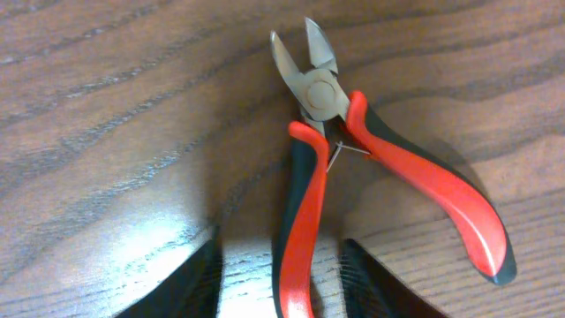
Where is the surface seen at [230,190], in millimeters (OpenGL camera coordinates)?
(-16, -11, -95)

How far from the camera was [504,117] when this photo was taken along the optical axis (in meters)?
0.096

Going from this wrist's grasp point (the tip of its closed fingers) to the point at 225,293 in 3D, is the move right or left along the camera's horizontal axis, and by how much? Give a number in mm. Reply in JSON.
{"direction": "left", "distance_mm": 19}

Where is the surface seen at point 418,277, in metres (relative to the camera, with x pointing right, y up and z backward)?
(0.050, -0.043, -0.103)

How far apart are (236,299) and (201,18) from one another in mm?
93

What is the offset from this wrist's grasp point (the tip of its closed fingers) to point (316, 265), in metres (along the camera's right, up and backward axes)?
(0.013, -0.003, -0.005)

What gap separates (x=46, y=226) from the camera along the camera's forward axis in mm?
93

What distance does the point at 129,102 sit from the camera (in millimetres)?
89

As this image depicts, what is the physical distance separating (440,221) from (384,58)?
5.9 centimetres

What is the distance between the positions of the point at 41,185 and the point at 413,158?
0.116m

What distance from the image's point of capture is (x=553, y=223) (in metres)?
0.103

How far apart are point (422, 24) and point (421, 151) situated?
0.134 feet

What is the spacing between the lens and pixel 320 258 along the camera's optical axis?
0.327 feet

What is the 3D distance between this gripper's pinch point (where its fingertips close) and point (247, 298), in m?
0.019

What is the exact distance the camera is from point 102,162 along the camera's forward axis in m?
0.091

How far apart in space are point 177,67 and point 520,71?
11.2 centimetres

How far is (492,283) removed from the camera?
9.5 centimetres

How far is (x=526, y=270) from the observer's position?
10.5 cm

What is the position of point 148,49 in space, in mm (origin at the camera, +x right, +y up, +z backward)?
(-40, 33, -87)

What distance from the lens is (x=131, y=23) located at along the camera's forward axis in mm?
85
